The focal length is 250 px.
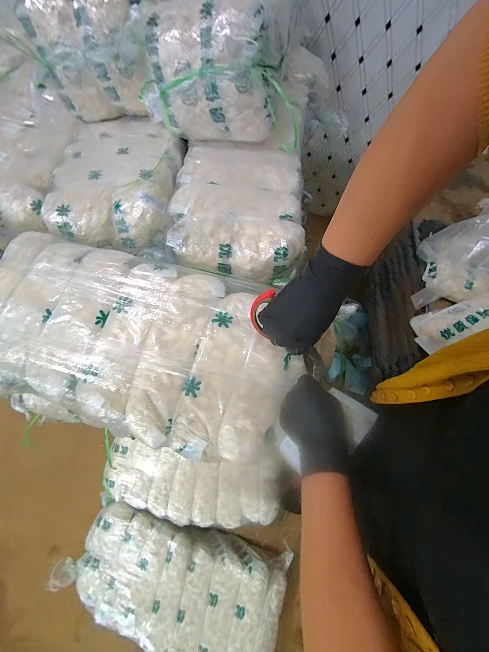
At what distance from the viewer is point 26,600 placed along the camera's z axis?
0.871 meters

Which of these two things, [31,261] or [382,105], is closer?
[31,261]

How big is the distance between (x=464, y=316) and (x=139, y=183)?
897 mm

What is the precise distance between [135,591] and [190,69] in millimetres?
1338

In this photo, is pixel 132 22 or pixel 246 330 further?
pixel 132 22

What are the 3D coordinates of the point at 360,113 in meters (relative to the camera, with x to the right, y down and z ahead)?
(0.554, -1.017, 1.185)

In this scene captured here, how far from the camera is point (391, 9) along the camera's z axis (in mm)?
914

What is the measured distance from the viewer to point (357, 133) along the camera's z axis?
124.7 cm

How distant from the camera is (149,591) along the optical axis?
0.760m

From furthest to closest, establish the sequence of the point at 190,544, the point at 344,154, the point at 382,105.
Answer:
the point at 344,154 → the point at 382,105 → the point at 190,544

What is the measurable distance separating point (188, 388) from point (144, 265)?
0.219 metres

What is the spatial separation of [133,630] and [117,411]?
33.98 inches

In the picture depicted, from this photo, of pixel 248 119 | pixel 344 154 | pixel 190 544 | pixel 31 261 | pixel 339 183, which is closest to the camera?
pixel 31 261

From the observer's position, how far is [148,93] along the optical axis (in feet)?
1.650

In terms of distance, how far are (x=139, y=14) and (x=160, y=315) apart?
52.1 cm

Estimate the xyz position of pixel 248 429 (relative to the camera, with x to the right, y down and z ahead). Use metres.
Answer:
(0.006, 0.152, 0.367)

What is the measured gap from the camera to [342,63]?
3.577 feet

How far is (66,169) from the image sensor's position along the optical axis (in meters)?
0.540

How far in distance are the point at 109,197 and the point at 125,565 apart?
105.5 centimetres

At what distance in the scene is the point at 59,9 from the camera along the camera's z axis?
1.491ft

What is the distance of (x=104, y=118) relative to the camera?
0.584 metres

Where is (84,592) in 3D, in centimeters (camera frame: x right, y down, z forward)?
(-48.7, 81.2, 75.4)

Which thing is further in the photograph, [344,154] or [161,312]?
[344,154]
